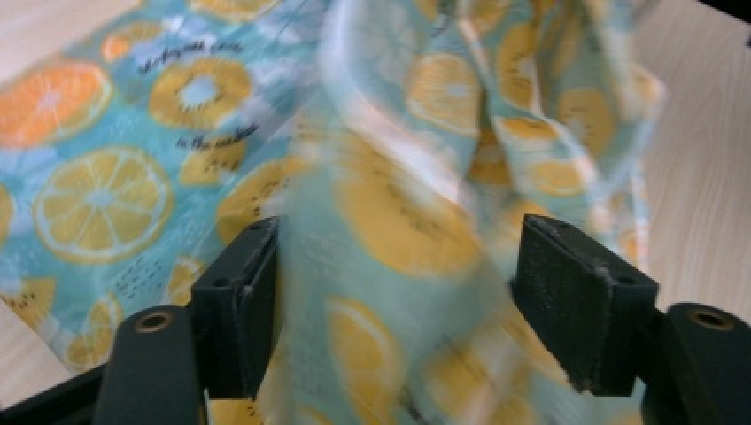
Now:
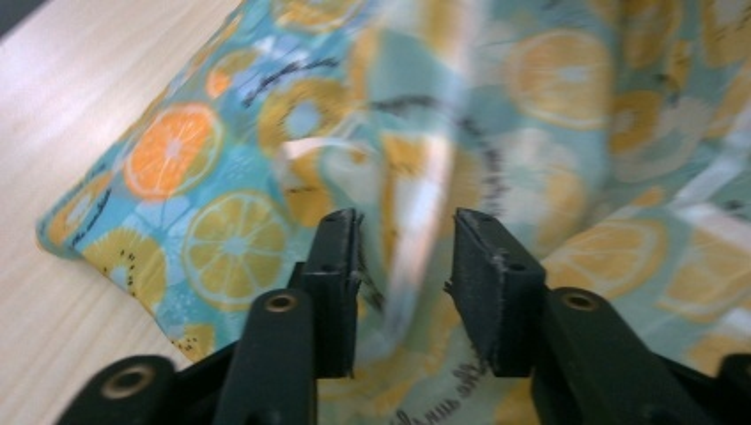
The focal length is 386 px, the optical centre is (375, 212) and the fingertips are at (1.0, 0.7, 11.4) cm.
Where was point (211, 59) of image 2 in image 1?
[111, 25]
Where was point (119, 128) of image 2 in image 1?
out of view
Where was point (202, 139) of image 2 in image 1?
[86, 95]
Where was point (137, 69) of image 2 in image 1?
[27, 30]
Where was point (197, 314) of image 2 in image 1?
[40, 267]
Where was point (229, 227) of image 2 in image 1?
[98, 180]
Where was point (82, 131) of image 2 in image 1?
out of view
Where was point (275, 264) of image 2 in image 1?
[144, 221]
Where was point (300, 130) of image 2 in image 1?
[193, 101]
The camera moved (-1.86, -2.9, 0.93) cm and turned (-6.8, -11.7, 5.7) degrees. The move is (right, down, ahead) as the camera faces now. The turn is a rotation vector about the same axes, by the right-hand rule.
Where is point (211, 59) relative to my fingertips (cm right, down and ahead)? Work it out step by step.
Same point in image 1: (111, 25)
Lens distortion: small
Without the rotation = (111, 25) rotated by (6.8, 11.7, -5.7) degrees = (185, 13)
Disparity in y = 13 - 59 = -46 px
Pixels from centre = 13 - 212 = -199 px
Depth = (focal length * move down - pixels from centre * move ahead) / disparity = (386 * (-2.9) - (-199) * 0.93) / (-46) = (-1119.4 - (-185.07)) / (-46) = -934.33 / (-46) = 20.3 cm
Right of the camera ~ -8.7 cm
Down from the camera ~ -8.2 cm
From the fingertips = (right, down, depth) - fingertips = (-8.7, -8.2, 20.3) - (1.0, 0.7, 11.4) = (-9.7, -8.9, 8.9) cm
Would the fingertips close on that exact spot? no
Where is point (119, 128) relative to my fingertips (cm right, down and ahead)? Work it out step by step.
Same point in image 1: out of view, so can't triangulate
Depth by eye ~ 25.9 cm
Right of the camera ~ -17.4 cm
Down from the camera ~ -5.7 cm
From the fingertips = (right, down, depth) - fingertips = (-17.4, -5.7, 25.9) - (1.0, 0.7, 11.4) = (-18.4, -6.4, 14.5) cm
Would the fingertips close on that exact spot? no
